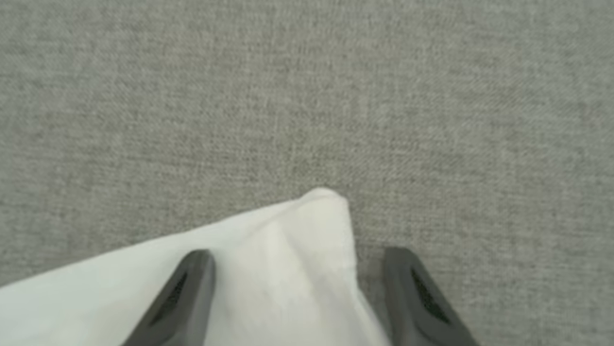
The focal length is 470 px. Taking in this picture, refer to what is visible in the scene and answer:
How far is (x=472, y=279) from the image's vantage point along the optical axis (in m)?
0.11

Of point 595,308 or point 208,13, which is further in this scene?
point 208,13

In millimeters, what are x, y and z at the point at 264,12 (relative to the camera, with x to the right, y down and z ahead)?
(-12, -44, 133)

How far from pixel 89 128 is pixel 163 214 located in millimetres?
31

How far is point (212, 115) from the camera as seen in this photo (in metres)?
0.12

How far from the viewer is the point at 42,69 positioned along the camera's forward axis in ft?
0.40

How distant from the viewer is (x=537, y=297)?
10.5 cm

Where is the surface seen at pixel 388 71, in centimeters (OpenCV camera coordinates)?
(2.1, -2.6, 12.6)

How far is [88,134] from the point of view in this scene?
0.12 metres

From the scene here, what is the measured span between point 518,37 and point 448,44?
1.9cm

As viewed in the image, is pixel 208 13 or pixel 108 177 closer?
pixel 108 177

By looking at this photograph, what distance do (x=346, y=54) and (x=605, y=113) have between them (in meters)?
0.07

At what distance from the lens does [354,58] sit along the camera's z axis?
0.419 feet

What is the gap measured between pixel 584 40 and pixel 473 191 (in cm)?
5.7

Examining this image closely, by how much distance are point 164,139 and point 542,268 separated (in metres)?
0.10

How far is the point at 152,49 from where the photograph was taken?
12.7 centimetres

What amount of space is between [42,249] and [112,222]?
0.02 m

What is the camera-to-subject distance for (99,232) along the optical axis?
0.11 metres

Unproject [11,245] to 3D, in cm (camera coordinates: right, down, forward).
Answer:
(-7.0, 1.7, 10.4)

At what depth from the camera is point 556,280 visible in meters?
0.11

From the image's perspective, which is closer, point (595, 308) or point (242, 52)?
point (595, 308)
